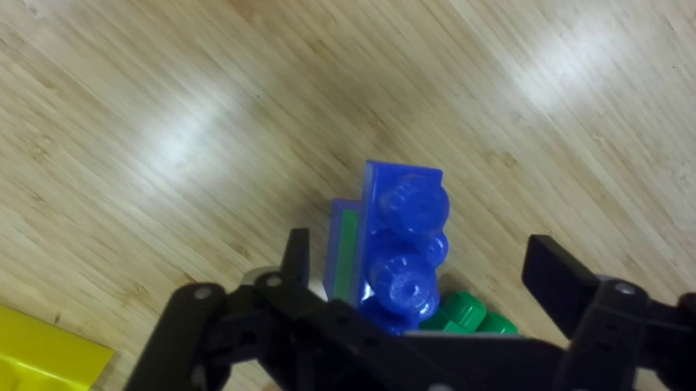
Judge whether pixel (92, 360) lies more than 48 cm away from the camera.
No.

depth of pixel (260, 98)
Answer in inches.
9.6

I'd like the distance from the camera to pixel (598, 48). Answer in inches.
10.9

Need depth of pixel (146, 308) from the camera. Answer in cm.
25.6

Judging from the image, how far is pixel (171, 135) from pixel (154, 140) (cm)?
1.0

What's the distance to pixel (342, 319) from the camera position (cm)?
9.1

